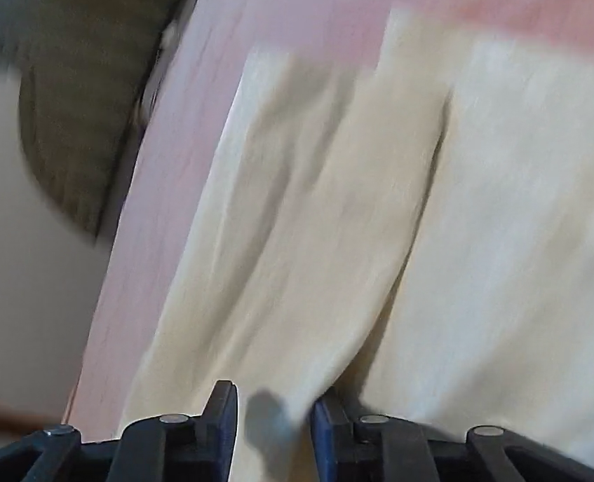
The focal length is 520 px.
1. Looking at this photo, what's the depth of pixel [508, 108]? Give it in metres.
0.128
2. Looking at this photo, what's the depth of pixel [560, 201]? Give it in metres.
0.106
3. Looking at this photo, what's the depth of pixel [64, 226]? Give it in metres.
1.438
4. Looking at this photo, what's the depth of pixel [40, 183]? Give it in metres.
1.341
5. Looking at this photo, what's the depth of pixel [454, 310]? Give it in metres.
0.126
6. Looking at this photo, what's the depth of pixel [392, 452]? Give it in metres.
0.081
